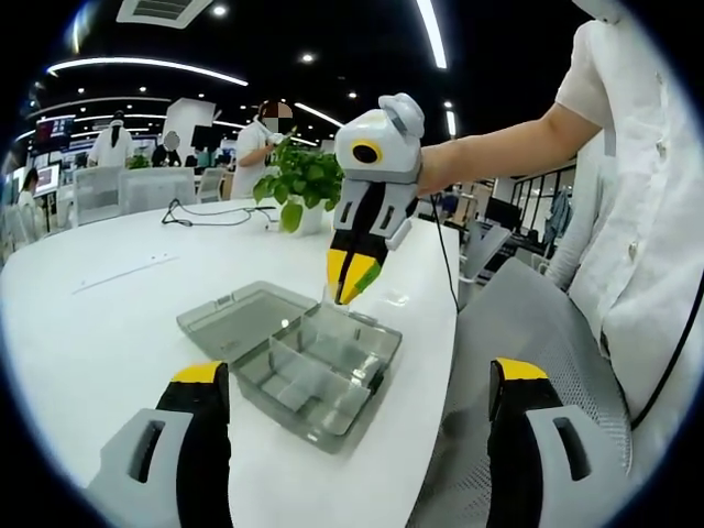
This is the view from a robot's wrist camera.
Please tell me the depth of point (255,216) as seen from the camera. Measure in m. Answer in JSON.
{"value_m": 0.879}

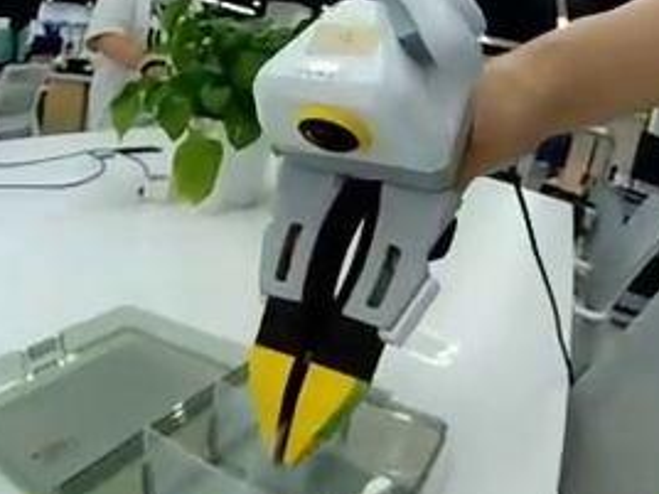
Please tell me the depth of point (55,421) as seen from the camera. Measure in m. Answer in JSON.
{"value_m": 0.226}

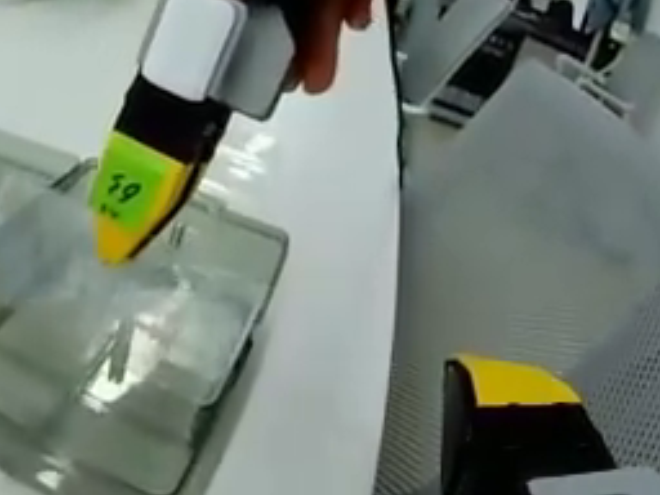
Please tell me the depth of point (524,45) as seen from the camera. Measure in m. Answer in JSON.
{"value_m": 2.800}

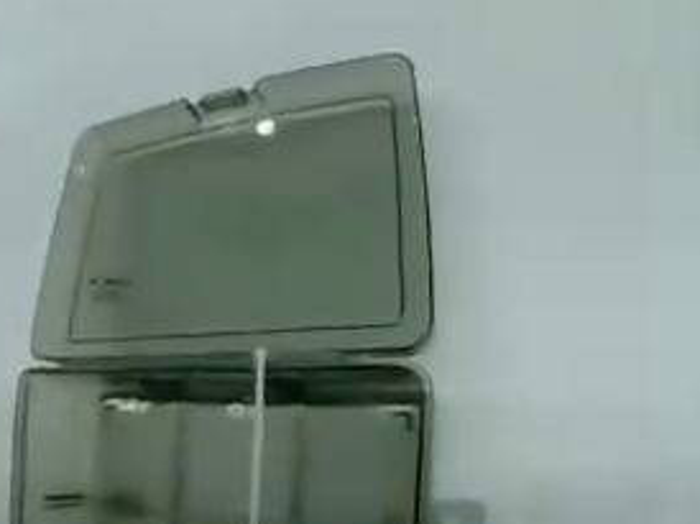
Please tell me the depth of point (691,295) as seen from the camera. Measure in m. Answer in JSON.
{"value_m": 0.172}

